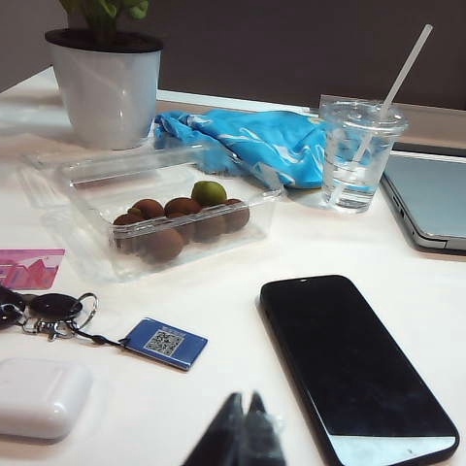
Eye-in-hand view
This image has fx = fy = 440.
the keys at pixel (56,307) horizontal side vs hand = left
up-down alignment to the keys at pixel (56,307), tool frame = down by 11.0 centimetres
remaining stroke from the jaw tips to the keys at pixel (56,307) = 17.3 centimetres
